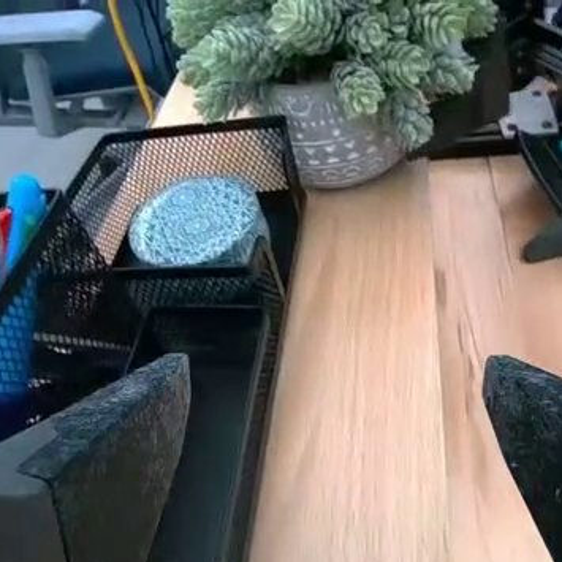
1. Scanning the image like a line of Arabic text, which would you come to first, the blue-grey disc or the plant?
the plant
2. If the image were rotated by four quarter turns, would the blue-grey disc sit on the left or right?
left
